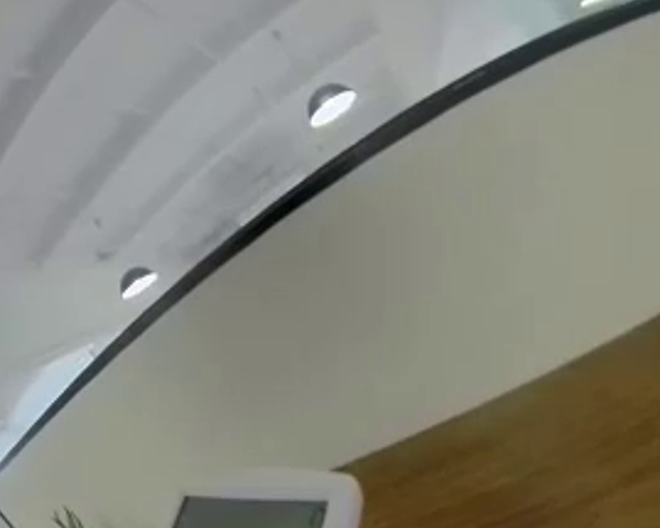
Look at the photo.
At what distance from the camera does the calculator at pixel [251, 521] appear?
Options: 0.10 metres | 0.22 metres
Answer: 0.10 metres
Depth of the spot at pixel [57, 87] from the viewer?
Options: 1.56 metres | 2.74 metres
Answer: 2.74 metres
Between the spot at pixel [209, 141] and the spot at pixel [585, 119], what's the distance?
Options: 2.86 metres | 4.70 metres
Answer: 4.70 metres
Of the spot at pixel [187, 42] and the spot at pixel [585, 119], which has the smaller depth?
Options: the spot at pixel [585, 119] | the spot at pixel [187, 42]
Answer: the spot at pixel [585, 119]
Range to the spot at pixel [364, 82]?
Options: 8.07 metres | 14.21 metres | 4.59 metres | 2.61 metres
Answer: 4.59 metres
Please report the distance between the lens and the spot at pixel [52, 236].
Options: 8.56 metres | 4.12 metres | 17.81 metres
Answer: 4.12 metres
